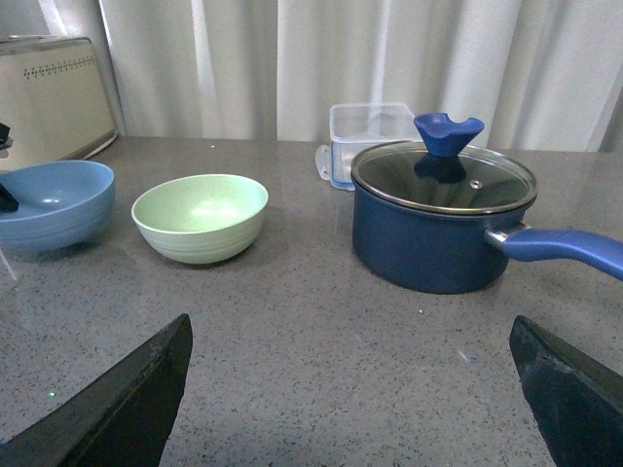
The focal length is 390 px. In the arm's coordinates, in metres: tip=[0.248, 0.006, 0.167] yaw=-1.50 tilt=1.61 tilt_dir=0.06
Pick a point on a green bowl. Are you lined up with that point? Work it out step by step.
Green bowl: pixel (200, 216)
Where the gripper would land if lowered straight down: below the picture
Gap right in the picture: about -0.138 m
Gap up in the picture: about 0.324 m
Picture right, in the arm's axes = (cos(yaw), sin(yaw)) = (cos(-1.50), sin(-1.50)) = (0.071, -0.997)
Picture up, in the arm's axes = (-sin(yaw), cos(yaw)) = (0.997, 0.071)
Move = gap right * picture right + gap up * picture up = -0.138 * (0.071, -0.997) + 0.324 * (0.997, 0.071) = (0.313, 0.161) m
Target = tip + move = (0.248, 0.006) + (0.313, 0.161) = (0.561, 0.167) m
Distance to move = sqrt(0.313^2 + 0.161^2) = 0.352 m
Lined up (within 0.02 m)? 0.352 >= 0.02, so no
